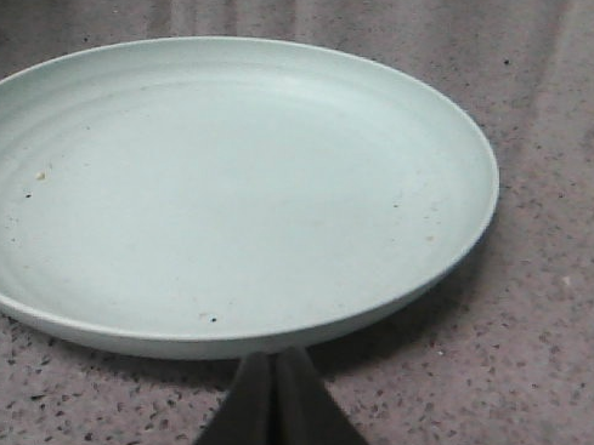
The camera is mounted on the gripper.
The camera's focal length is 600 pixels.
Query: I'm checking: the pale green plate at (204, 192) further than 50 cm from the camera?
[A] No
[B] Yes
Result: A
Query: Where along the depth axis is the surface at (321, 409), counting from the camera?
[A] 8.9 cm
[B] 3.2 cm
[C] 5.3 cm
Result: A
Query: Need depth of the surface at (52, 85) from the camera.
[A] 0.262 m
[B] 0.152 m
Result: A
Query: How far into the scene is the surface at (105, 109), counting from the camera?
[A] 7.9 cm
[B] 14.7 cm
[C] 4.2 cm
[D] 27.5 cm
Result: D
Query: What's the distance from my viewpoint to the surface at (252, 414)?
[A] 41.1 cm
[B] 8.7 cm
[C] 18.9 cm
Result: B
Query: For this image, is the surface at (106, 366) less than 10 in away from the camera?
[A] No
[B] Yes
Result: B
